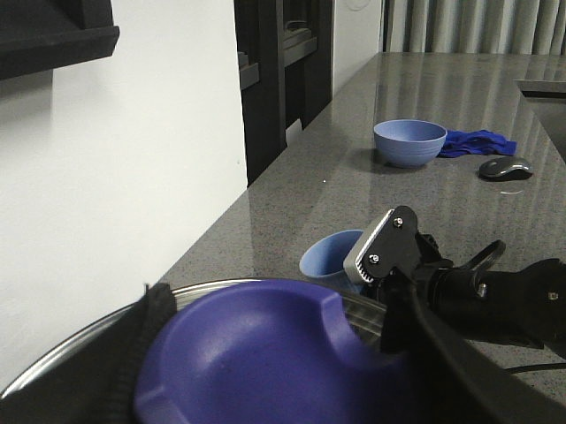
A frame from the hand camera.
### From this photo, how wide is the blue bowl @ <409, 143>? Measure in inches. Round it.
5

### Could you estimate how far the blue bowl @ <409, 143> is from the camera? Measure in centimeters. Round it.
83

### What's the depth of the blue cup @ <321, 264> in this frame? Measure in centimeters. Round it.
48

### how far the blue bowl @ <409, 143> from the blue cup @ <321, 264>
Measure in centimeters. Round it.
44

